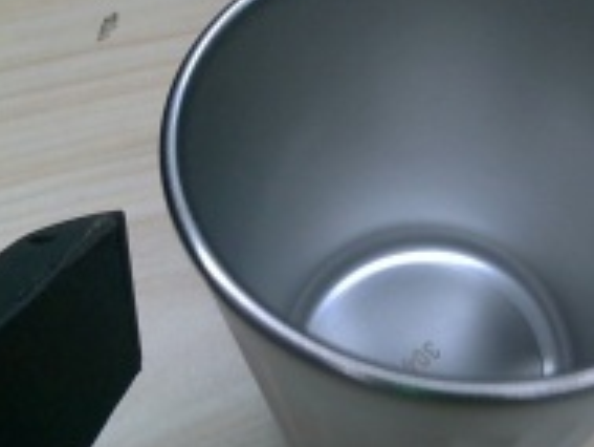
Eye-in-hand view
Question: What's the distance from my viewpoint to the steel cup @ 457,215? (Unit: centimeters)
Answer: 15.2 cm

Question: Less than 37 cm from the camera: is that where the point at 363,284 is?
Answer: yes

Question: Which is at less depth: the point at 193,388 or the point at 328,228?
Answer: the point at 328,228

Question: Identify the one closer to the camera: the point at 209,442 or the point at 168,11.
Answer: the point at 209,442

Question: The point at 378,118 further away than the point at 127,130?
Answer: no

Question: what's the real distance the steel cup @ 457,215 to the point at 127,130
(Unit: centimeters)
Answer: 12.4 cm

